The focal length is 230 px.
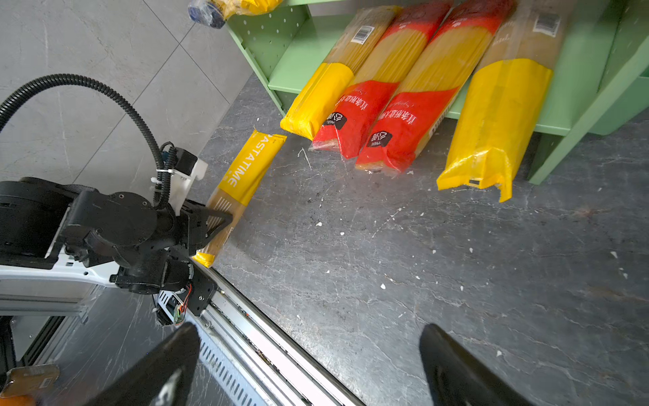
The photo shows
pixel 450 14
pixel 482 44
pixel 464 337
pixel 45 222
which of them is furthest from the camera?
pixel 450 14

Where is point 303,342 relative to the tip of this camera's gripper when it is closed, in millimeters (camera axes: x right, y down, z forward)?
(-16, 172, 294)

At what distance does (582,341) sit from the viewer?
10.77 inches

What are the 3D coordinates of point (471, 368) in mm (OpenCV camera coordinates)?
(49, 47, 70)

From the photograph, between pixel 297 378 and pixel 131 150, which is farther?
pixel 131 150

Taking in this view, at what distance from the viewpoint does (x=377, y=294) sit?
1.228 feet

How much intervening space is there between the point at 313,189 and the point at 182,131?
0.499 m

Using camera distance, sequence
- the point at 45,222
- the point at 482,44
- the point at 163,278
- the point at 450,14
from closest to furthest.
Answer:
the point at 45,222, the point at 482,44, the point at 450,14, the point at 163,278

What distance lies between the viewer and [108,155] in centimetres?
59.9

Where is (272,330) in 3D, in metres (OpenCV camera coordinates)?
(-0.073, 0.218, 0.420)

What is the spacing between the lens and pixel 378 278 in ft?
1.255

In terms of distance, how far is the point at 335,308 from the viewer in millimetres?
391

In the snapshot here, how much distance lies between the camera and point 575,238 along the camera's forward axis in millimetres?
309

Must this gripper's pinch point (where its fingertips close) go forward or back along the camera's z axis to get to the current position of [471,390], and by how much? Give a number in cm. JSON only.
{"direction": "back", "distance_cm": 2.7}

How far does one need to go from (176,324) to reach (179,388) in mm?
512

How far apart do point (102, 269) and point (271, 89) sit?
0.441m

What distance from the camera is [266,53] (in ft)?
1.531

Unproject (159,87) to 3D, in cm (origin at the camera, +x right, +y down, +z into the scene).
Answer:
(-42.7, -30.2, 63.5)

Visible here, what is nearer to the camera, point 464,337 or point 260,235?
point 464,337

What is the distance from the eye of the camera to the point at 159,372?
0.069 m

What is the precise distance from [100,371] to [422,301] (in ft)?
2.351

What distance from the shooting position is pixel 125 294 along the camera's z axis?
0.592m

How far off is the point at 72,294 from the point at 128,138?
1.405 feet

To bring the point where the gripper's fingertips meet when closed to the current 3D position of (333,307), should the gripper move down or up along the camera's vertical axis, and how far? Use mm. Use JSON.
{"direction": "down", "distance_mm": 117}

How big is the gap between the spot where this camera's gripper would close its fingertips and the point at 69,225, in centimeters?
25.6

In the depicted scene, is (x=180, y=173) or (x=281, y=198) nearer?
(x=180, y=173)
